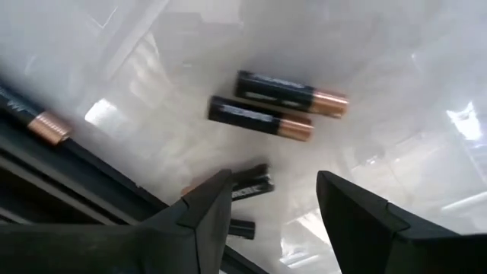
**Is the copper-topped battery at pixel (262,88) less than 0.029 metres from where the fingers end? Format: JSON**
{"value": false}

